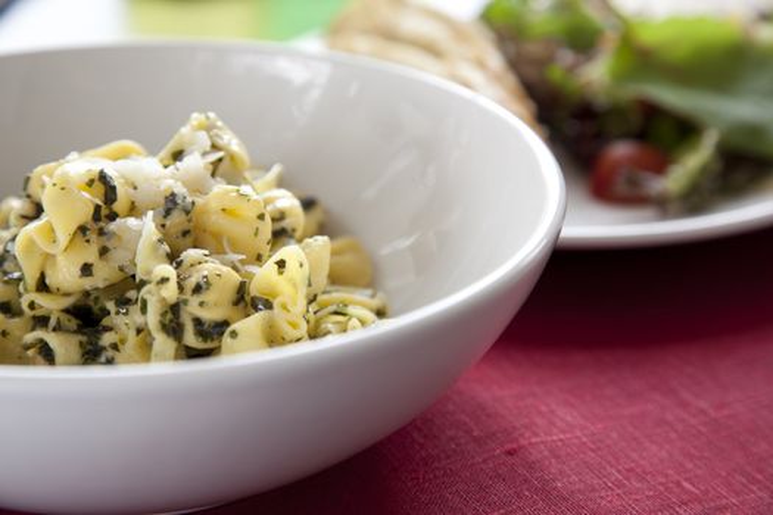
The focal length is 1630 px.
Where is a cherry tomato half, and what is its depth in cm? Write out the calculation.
Position in the image: (627, 171)
Opposite edges: (591, 183), (667, 159)
Apparent span = √((667 − 591)² + (183 − 159)²) = 80 px
Real span ≈ 2.6 cm
Depth = focal length × real span ÷ apparent span = 1630 × 2.6 ÷ 80 = 53.0 cm
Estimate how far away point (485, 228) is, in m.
0.386
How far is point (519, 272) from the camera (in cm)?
34.1
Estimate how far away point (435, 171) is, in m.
0.415
